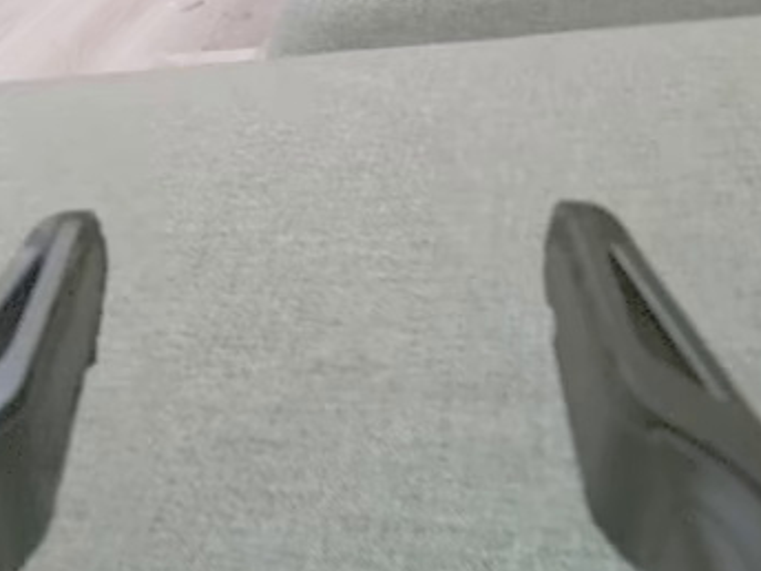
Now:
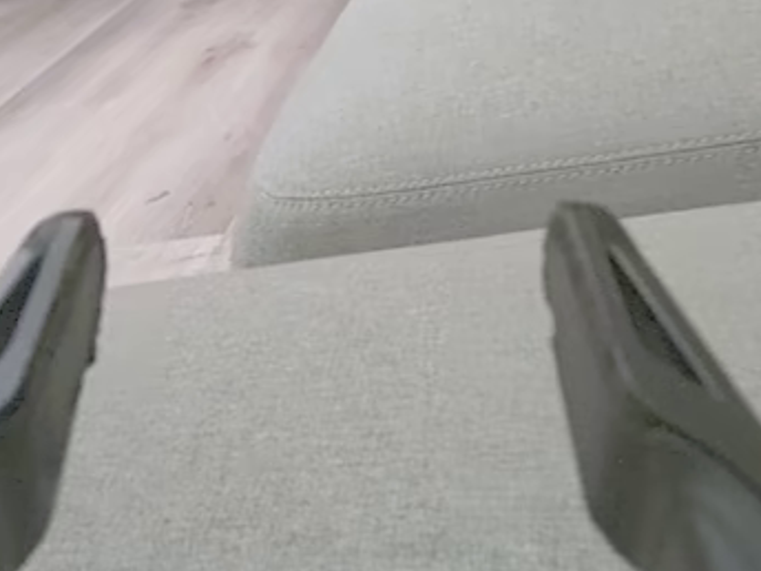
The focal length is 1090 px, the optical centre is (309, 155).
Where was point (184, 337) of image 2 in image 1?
[200, 123]
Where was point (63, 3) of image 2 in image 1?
out of view
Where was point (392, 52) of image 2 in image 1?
out of view
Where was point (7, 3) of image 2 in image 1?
out of view
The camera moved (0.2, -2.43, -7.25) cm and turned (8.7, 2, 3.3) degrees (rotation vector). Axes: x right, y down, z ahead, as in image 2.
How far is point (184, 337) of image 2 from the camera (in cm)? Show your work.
Same point in image 1: (200, 123)
Lens distortion: small
Corrected for the turn = (200, 123) rotated by (-8.7, -2, -3.3) degrees = (164, 297)
Parallax in y = 297 - 337 = -40 px
Pixels from centre = 297 - 155 = 142 px
Depth = (focal length × move down - pixels from centre × move ahead) / parallax = (1090 × (-2.43) - 142 × (-7.25)) / (-40) = (-2648.7 - (-1029.5)) / (-40) = -1619.2 / (-40) = 40.5 cm
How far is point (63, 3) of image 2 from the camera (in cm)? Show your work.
Same point in image 1: out of view, so can't triangulate
Estimated depth ≈ 300.2 cm
